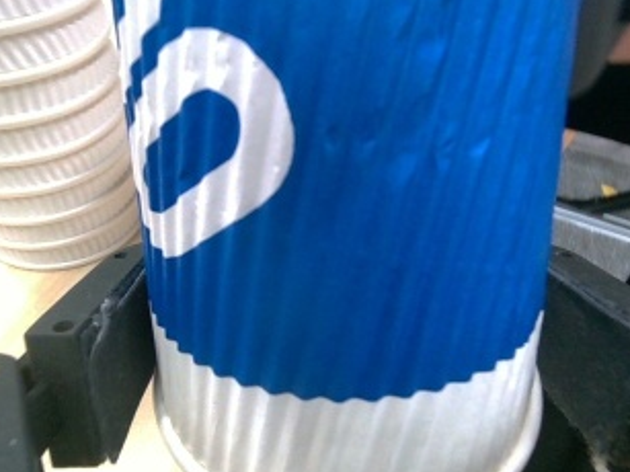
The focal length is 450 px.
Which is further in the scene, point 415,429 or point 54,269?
point 54,269

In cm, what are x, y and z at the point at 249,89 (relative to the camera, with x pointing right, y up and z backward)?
(-0.7, 1.5, -4.5)

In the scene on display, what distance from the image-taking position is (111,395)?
69 millimetres

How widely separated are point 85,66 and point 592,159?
1716 mm

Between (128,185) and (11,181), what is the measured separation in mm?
48

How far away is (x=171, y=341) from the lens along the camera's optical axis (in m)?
0.07

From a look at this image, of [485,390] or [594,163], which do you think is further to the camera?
[594,163]

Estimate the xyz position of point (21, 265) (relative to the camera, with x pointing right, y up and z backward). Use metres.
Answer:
(-0.128, -0.013, -0.188)

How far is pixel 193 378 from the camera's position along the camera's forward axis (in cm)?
6.3

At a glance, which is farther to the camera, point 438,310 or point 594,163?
point 594,163

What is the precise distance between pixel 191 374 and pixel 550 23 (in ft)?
0.20

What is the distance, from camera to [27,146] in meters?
0.15

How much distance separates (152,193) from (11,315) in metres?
0.16

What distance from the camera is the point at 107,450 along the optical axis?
0.07 meters

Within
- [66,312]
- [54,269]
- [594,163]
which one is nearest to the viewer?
[66,312]

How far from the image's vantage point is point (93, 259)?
0.649 feet

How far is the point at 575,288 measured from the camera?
0.229ft

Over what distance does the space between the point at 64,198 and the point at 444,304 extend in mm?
164

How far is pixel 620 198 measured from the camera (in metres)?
1.23

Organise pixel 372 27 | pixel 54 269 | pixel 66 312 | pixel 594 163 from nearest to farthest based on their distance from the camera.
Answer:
pixel 372 27 < pixel 66 312 < pixel 54 269 < pixel 594 163

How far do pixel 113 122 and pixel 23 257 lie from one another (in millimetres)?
73

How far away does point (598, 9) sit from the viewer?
78 millimetres

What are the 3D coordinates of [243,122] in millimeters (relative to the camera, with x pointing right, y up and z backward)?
(-8, 12, -47)
